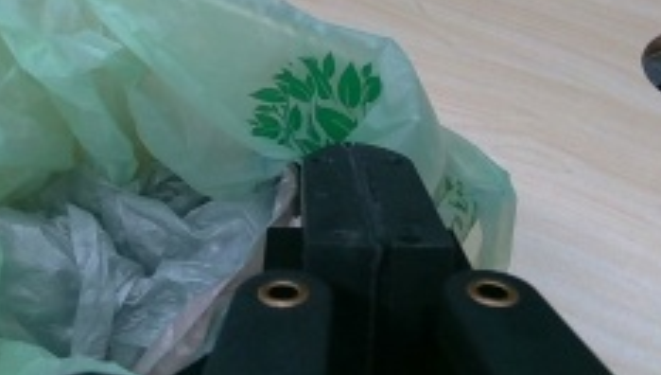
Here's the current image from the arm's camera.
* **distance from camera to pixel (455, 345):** 73 millimeters.
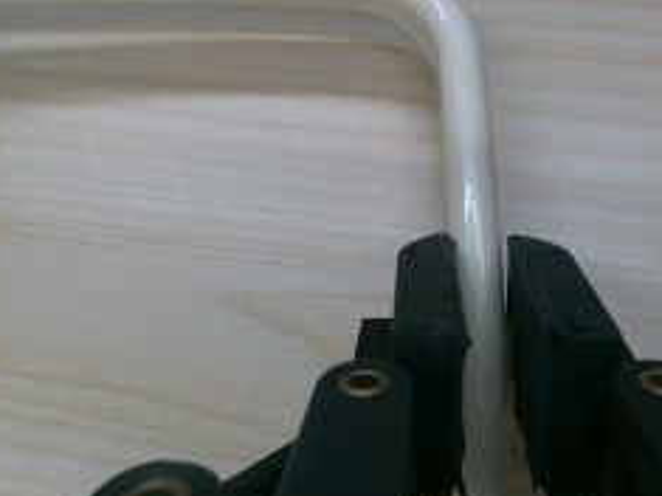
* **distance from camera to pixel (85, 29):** 164 millimeters.
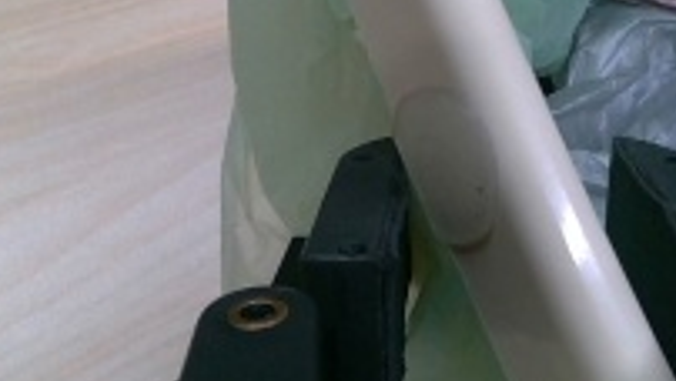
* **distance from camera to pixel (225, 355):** 66 millimeters.
